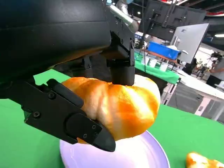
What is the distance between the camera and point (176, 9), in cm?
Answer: about 215.6 centimetres
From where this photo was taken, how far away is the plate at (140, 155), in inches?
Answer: about 10.6 inches
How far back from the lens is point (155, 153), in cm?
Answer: about 27.6 centimetres
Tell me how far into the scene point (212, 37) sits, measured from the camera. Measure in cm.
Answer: about 502.0 centimetres
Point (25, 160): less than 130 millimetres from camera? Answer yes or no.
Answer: no
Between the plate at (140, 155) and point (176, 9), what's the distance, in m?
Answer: about 2.495 metres
